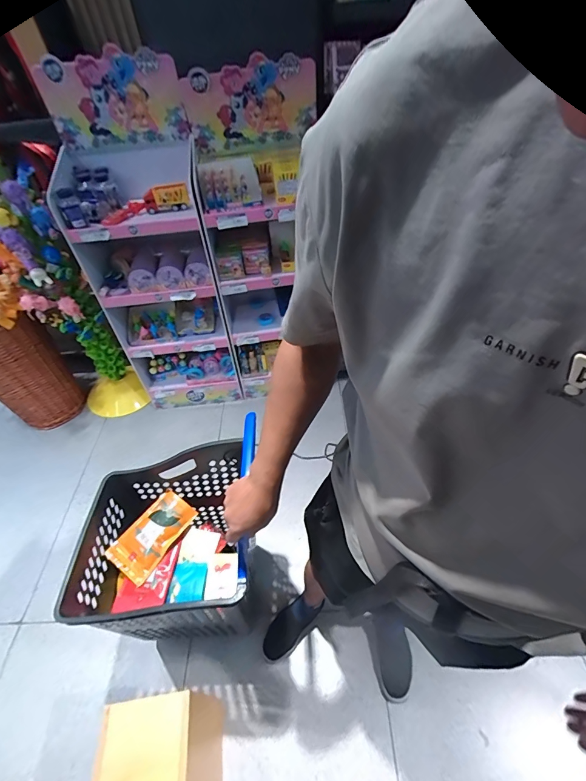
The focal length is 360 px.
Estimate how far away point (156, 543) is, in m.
1.010
